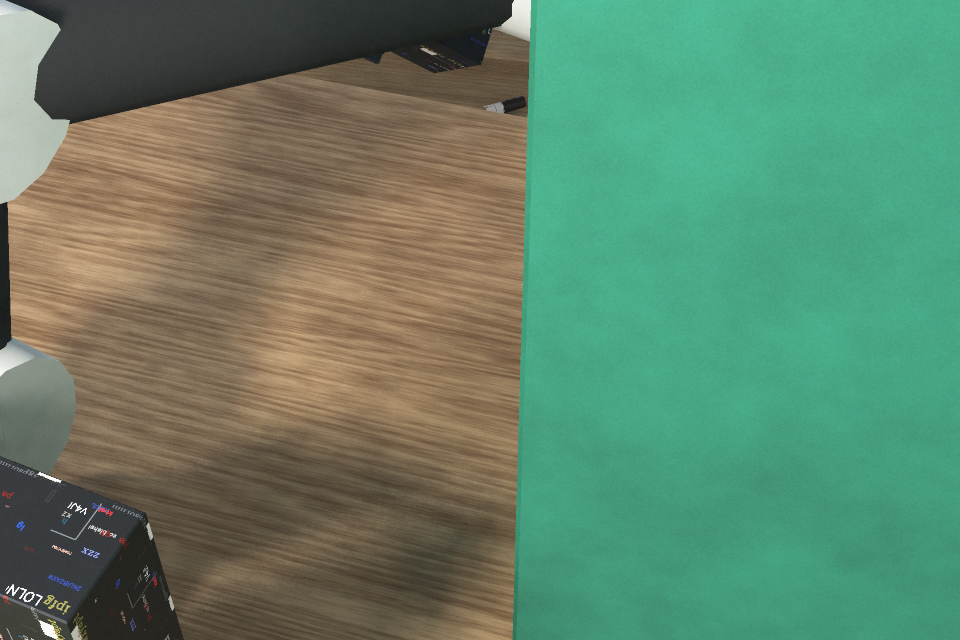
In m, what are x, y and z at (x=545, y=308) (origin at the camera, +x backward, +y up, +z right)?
(-0.494, 0.004, 0.022)

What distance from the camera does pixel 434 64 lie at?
1.082m

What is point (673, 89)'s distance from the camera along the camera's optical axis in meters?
0.414

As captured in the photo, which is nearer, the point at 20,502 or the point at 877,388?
the point at 877,388

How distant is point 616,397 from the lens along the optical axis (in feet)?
1.702

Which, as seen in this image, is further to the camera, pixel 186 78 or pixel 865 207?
pixel 186 78

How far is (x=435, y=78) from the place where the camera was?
7.605ft

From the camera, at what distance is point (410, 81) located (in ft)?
7.590

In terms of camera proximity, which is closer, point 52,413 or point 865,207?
point 865,207

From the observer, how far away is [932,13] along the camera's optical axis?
375mm

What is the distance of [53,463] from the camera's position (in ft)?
2.694

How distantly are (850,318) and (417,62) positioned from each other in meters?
0.676

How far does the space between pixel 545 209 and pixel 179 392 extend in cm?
63.4

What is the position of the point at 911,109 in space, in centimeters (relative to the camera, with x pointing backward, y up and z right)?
(-39.8, 5.7, 11.6)

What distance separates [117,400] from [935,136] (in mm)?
749

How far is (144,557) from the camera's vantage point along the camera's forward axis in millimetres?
623

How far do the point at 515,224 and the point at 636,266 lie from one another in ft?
2.265

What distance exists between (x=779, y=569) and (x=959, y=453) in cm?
10.2

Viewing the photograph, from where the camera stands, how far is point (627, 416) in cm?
52.5

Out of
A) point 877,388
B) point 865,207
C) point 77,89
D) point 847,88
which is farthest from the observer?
point 77,89

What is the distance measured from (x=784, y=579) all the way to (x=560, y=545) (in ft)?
0.292

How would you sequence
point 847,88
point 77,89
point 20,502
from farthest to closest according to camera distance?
point 77,89 > point 20,502 > point 847,88

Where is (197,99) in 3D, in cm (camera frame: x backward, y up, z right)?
(-125.7, 18.7, -24.0)
